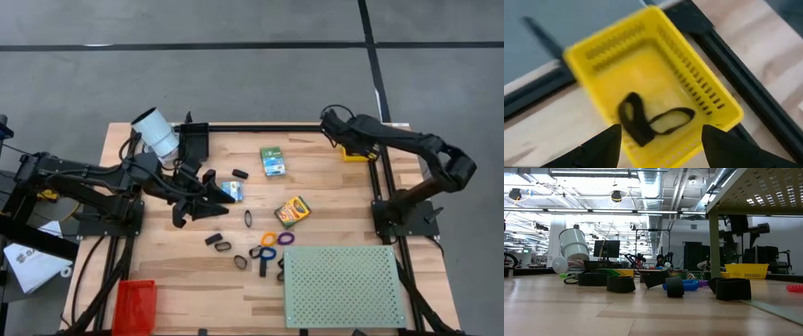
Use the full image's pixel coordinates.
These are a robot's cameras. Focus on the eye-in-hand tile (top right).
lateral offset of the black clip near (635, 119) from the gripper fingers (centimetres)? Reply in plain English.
Probably 2.1 cm left.
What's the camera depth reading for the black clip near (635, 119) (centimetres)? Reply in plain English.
About 20.4 cm from the camera.
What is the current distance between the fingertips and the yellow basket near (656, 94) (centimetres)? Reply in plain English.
12.4 cm from the fingertips.
